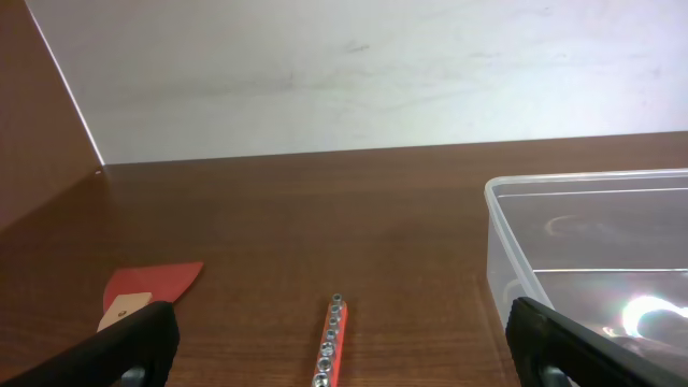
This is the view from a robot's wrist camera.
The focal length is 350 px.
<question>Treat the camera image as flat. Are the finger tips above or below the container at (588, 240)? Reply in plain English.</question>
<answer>The finger tips appear below the container at (588, 240) in the camera image.</answer>
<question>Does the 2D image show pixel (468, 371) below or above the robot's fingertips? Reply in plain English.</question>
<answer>In the 2D image, pixel (468, 371) is below the robot's fingertips.</answer>
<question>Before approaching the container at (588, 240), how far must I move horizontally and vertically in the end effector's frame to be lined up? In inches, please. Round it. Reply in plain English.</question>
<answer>To center the container at (588, 240) on the tool axis, the gripper moves 9 in to the right and 4 in down.</answer>
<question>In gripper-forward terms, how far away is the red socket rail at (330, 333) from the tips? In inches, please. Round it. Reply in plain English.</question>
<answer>Along the tool axis, the red socket rail at (330, 333) sits beyond the tool tip by 5 in.</answer>
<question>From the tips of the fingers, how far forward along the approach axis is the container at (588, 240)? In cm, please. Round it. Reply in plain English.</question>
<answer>Projected onto the approach axis, the distance from the fingertips to the container at (588, 240) comes to 20 cm.</answer>
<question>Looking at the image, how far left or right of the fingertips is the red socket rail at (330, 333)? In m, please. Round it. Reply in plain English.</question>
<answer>The TCP must translate sideways to align with the red socket rail at (330, 333), by 0.01 m to the left.</answer>
